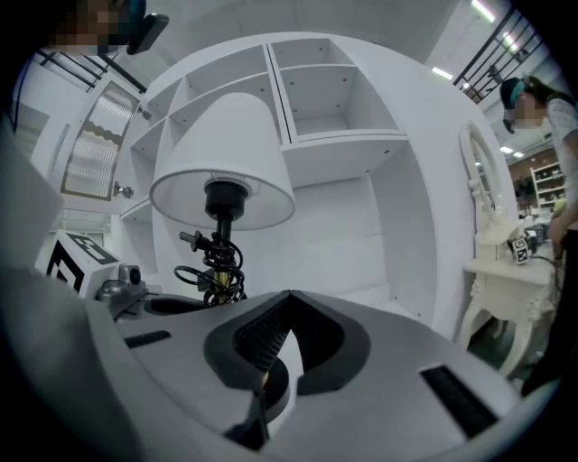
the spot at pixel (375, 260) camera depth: 468mm.
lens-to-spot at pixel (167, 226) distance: 329mm.
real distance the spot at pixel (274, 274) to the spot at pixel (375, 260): 396mm.
